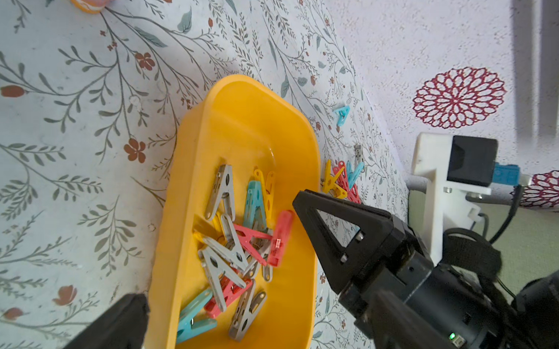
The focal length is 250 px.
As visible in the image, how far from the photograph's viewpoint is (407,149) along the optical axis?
0.77 metres

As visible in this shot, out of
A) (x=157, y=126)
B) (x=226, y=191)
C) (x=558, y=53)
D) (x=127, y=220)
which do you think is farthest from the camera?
(x=558, y=53)

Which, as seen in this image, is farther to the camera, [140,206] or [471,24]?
[471,24]

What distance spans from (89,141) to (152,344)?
0.462 ft

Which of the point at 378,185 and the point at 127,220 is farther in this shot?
the point at 378,185

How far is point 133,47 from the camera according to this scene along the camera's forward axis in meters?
0.20

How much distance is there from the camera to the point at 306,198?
0.21 meters

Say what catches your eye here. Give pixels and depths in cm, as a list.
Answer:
- red pin [280,233]: 26.9 cm

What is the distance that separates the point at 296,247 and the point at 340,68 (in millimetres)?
383

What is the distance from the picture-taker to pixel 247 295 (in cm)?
26.6

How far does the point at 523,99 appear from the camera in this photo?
1.842 feet

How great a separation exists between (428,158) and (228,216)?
172mm

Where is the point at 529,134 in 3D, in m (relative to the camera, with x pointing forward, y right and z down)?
(0.618, 0.583, -0.089)

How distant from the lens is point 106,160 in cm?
18.4

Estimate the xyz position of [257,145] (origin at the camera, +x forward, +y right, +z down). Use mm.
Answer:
(298, -28, -33)

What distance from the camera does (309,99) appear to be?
1.348ft

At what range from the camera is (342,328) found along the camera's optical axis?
44.0 centimetres

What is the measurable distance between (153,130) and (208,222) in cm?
9.5
